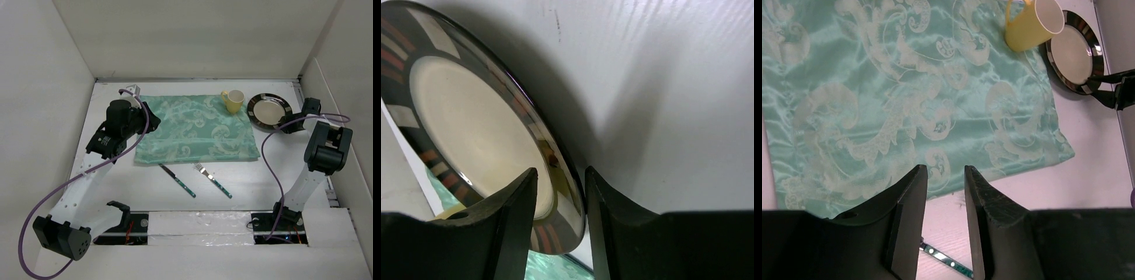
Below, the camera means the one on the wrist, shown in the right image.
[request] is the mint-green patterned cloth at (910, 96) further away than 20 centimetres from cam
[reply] yes
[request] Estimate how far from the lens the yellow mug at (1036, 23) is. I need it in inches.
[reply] approx. 17.6 inches
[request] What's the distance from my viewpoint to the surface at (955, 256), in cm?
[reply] approx. 41.3 centimetres
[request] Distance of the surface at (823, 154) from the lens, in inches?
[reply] approx. 13.6 inches
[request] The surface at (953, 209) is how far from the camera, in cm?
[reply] approx. 42.3 centimetres
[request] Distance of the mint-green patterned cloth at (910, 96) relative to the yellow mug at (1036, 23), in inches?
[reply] approx. 10.8 inches
